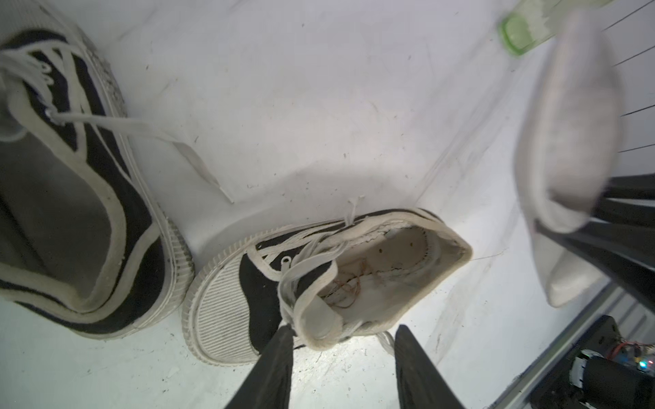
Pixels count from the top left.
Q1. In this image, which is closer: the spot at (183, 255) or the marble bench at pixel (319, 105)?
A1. The spot at (183, 255)

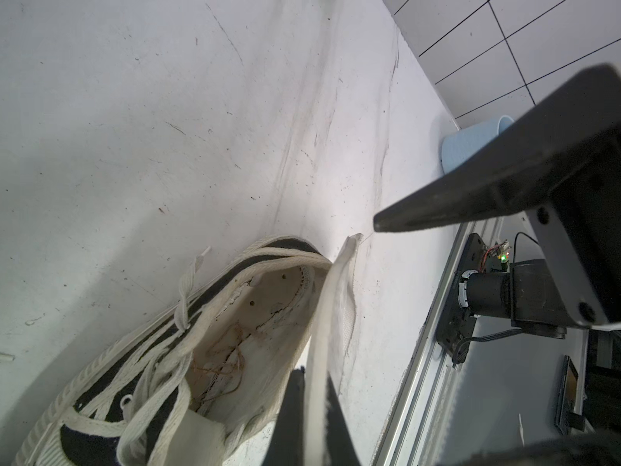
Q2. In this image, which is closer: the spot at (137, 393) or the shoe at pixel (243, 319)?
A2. The spot at (137, 393)

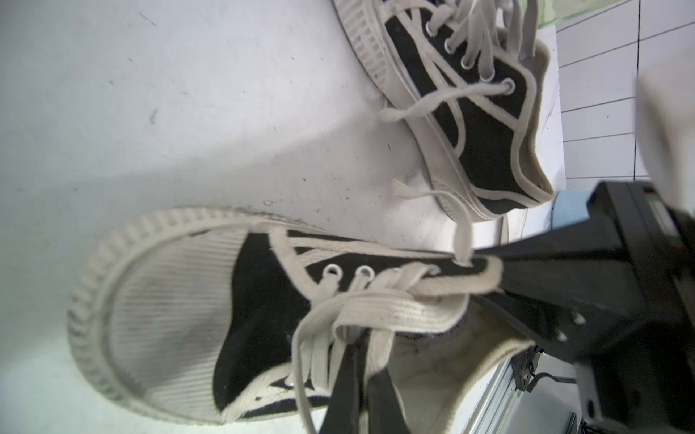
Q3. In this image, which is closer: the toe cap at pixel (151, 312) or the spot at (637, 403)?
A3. The toe cap at pixel (151, 312)

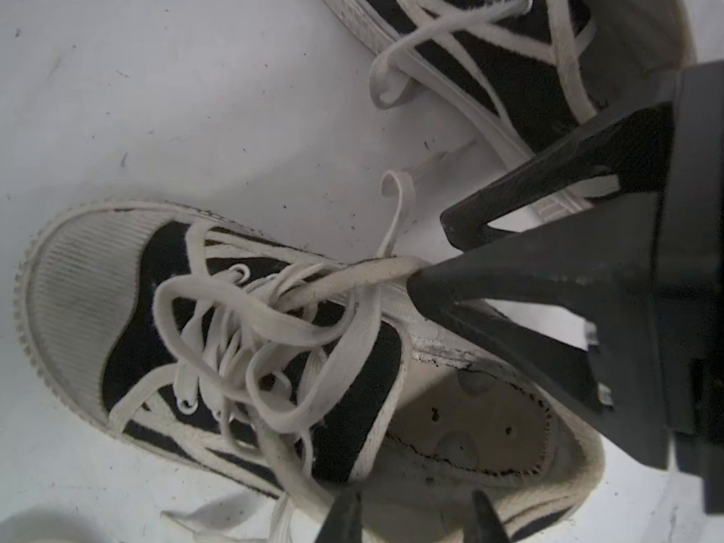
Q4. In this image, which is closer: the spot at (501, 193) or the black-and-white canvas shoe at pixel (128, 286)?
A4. The spot at (501, 193)

